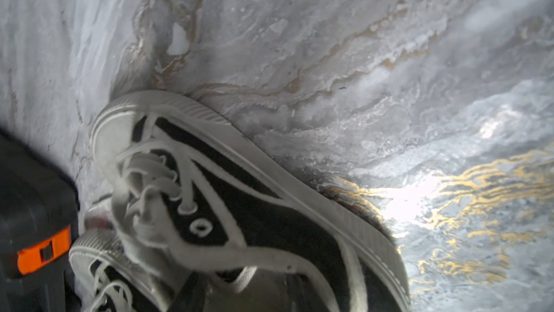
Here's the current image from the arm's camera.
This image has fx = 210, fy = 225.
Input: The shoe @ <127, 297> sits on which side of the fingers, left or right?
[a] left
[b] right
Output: a
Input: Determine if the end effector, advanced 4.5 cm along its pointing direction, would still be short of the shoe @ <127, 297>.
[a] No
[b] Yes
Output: b
